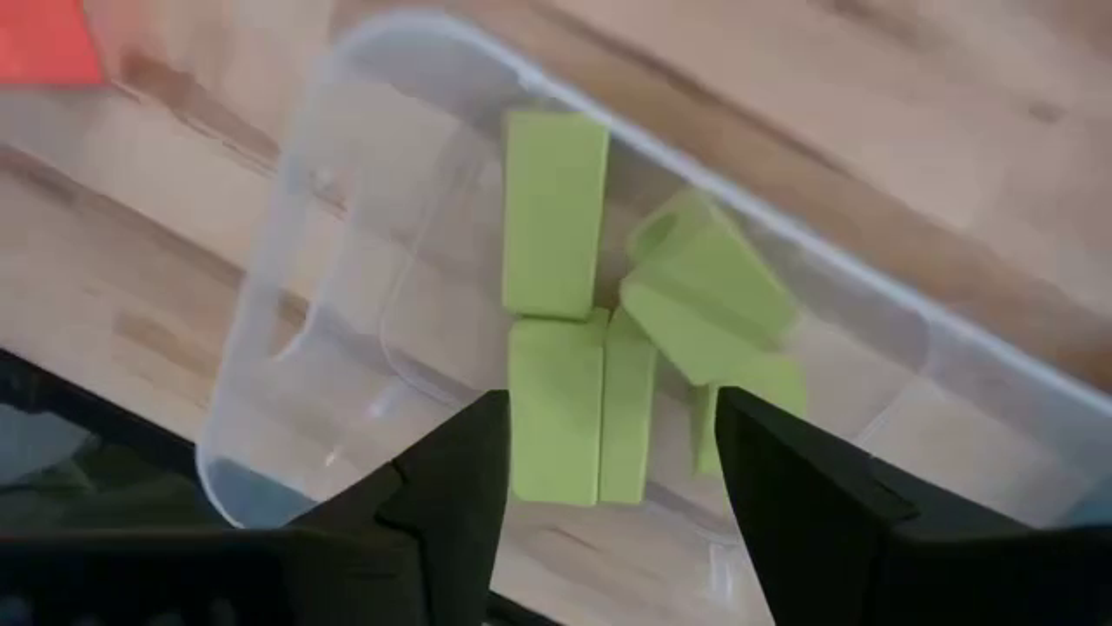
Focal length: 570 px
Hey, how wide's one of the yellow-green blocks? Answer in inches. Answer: Around 1.2 in.
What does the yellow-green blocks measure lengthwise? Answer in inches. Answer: Around 2.4 in.
